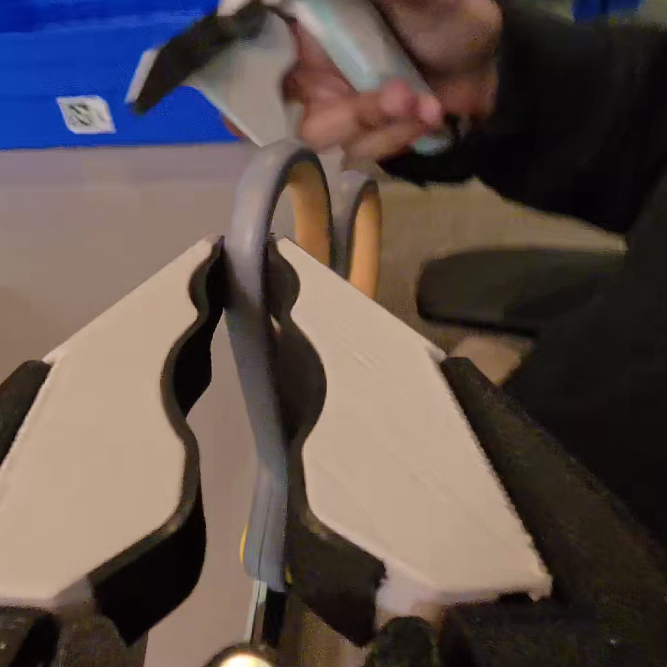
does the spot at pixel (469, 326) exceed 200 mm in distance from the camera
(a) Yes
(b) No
a
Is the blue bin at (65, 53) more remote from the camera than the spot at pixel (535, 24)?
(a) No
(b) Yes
b
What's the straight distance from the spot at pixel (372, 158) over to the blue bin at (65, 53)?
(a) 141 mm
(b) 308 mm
b
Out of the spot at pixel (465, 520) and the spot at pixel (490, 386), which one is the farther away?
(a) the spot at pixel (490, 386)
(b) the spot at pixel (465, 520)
a
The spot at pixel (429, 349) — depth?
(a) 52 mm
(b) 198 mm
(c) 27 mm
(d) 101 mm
d
